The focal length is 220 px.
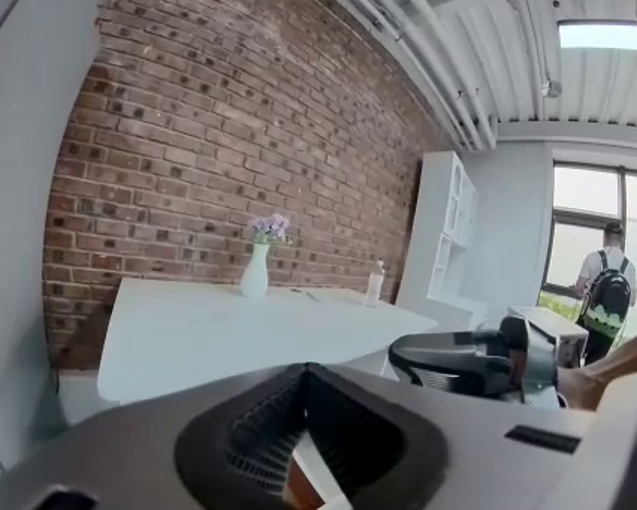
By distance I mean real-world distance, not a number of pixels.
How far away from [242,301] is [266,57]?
3.473 ft

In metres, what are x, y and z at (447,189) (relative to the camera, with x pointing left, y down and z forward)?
(-1.003, -0.506, 1.597)

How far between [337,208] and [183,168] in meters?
0.810

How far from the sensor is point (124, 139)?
1.830 ft

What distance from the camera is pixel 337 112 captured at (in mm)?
1133

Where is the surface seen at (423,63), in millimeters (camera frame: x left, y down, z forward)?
(-874, -1548, 1425)

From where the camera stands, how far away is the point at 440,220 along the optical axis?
1.620 m

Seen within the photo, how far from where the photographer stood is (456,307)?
57.35 inches

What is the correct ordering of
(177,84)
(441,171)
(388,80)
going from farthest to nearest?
(441,171) → (388,80) → (177,84)

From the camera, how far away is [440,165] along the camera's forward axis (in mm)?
1648

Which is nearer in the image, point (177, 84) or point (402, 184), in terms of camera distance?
point (177, 84)

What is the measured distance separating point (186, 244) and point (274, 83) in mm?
805

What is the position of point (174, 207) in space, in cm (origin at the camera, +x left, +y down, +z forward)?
(51.8, -17.3, 71.8)

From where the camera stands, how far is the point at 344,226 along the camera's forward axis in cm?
132.3

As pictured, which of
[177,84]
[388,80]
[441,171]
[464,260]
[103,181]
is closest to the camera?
[103,181]

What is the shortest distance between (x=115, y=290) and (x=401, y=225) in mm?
1820

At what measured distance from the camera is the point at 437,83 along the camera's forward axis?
161.1 centimetres

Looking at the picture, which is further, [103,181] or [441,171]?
[441,171]

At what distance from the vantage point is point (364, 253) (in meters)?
1.497

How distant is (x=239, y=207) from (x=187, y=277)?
352 millimetres

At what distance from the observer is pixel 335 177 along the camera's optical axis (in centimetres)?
120.6

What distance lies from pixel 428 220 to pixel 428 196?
19.9 centimetres

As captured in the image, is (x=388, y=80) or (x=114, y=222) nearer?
(x=114, y=222)
